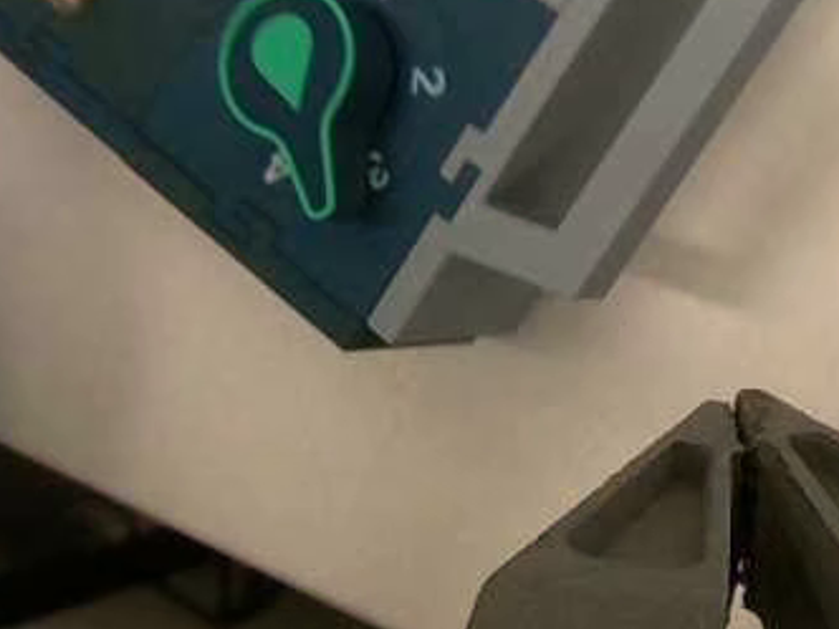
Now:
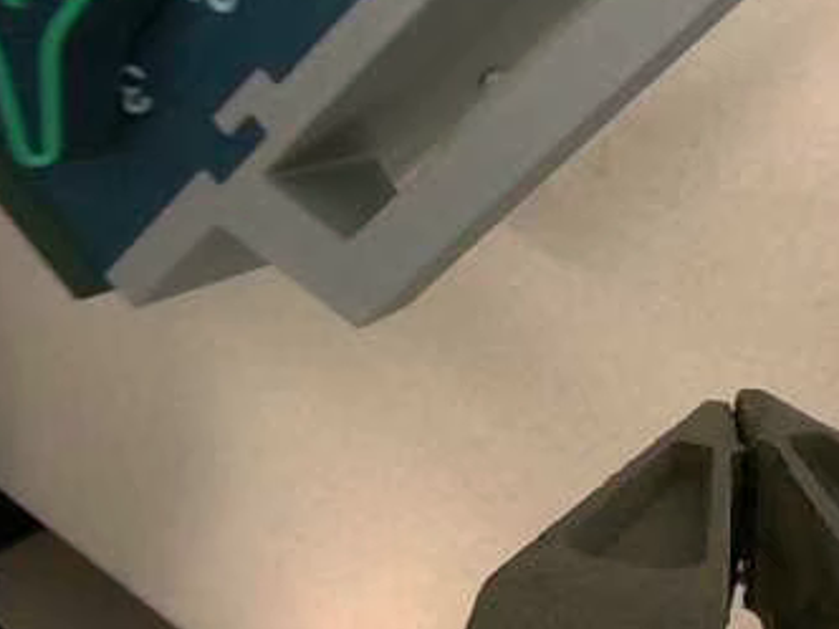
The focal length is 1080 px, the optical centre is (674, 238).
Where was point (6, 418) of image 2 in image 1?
out of view
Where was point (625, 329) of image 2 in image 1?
hidden
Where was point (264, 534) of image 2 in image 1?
[194, 390]
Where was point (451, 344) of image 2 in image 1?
hidden
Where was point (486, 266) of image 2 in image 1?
hidden
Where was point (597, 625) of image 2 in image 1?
on the gripper
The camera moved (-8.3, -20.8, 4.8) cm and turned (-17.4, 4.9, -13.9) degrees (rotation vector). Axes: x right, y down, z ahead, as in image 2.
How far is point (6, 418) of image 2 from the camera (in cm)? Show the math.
Same point in image 1: out of view, so can't triangulate
Depth by eye ≈ 35.7 cm
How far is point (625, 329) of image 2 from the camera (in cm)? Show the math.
Same point in image 1: hidden, so can't triangulate
Depth by eye ≈ 29.7 cm
